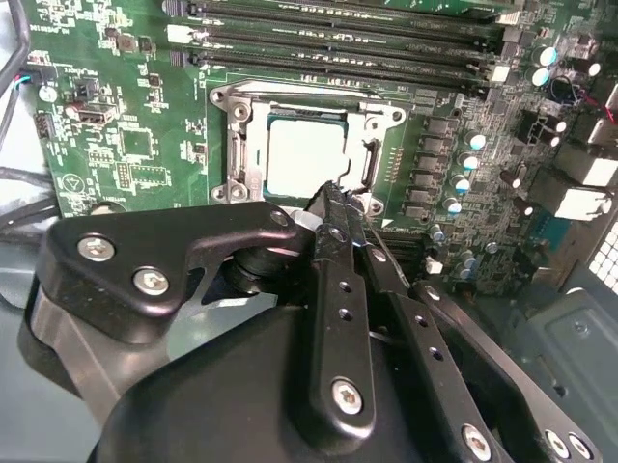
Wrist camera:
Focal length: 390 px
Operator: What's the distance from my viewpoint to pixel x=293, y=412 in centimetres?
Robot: Approximately 6.3 centimeters.
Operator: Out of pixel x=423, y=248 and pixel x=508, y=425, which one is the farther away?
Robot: Pixel x=423, y=248.
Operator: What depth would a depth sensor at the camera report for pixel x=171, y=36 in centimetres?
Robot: Approximately 16.7 centimeters.
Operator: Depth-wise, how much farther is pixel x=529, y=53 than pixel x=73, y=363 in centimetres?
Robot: Approximately 12.2 centimeters.
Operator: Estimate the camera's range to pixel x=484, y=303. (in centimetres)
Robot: Approximately 26.3 centimeters.
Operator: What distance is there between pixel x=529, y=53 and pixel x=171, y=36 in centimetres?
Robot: Approximately 17.2 centimeters.
